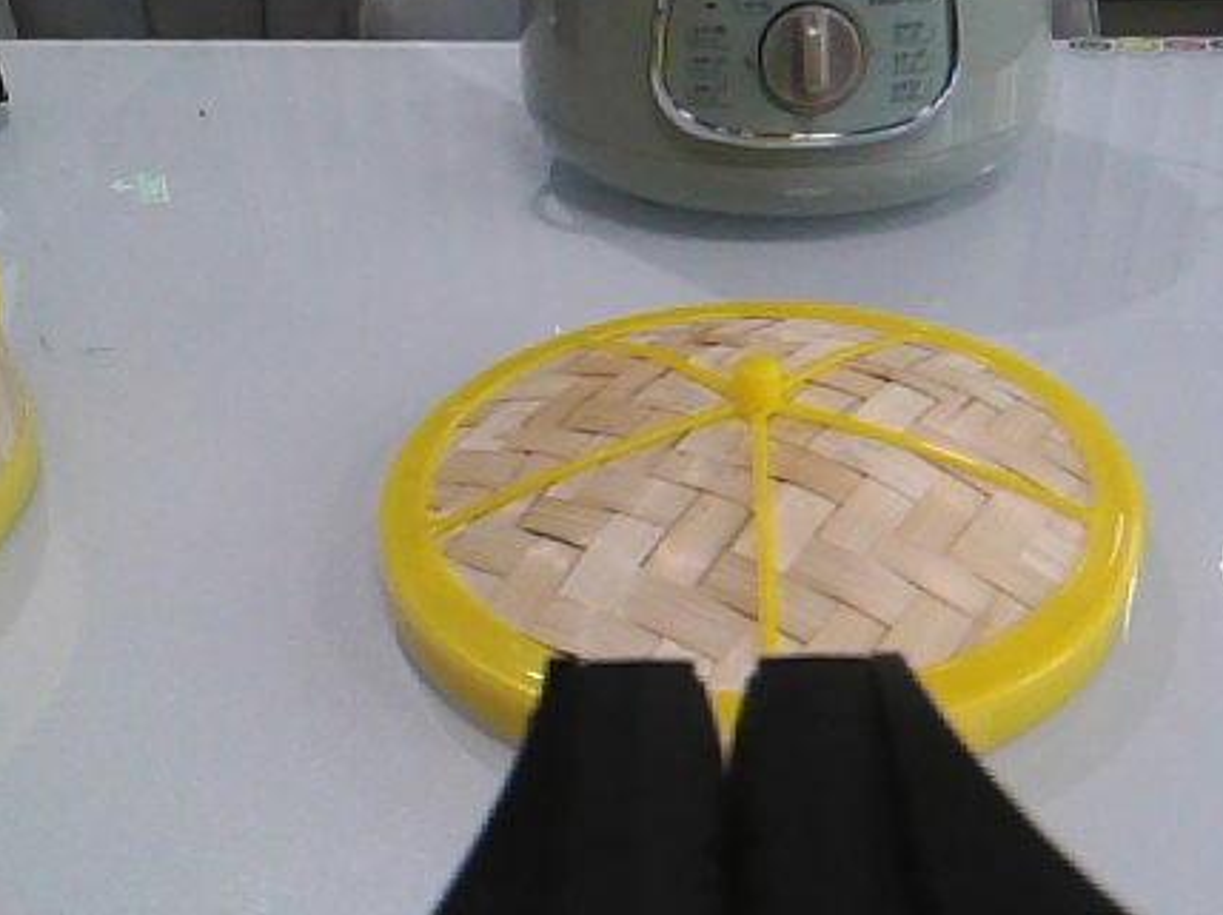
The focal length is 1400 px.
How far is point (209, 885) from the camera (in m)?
0.310
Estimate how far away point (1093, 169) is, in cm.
68.0
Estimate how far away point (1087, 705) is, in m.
0.359
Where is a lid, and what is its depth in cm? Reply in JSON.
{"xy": [716, 488], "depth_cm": 38.1}
